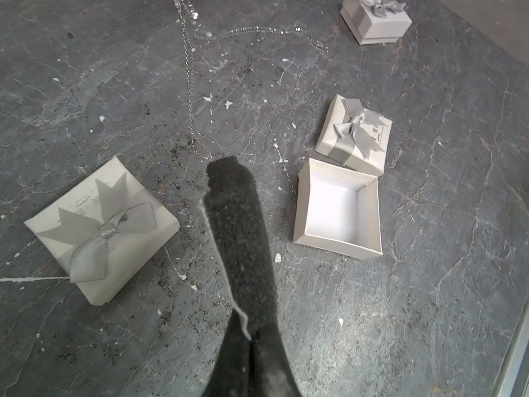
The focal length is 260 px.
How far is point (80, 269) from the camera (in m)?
0.168
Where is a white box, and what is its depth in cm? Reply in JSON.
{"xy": [373, 29], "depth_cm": 37.3}
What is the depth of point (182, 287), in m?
0.212
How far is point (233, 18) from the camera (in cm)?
36.9
